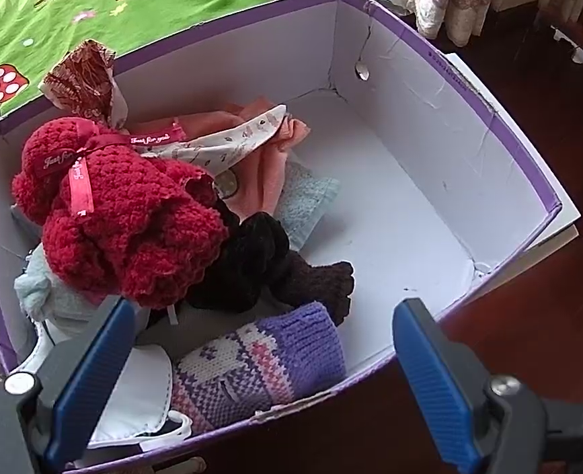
The distance from the camera to the dark brown knit at (279, 269) is 247 mm.
Judging by eye, the purple patterned knit at (259, 363) is 219 mm from the camera.
The distance between the lens and the spot at (240, 161) is 291 mm.
